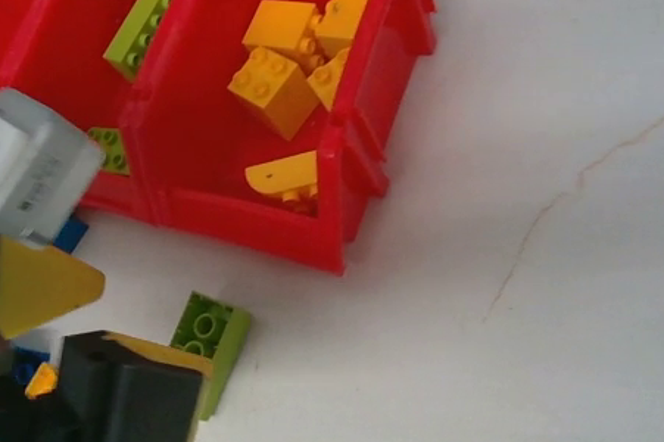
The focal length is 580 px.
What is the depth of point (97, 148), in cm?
19.9
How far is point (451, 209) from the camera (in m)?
0.30
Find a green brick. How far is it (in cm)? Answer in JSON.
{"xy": [211, 327], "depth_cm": 32.7}
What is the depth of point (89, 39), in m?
0.40
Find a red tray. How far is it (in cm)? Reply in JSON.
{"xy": [34, 8], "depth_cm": 37.6}
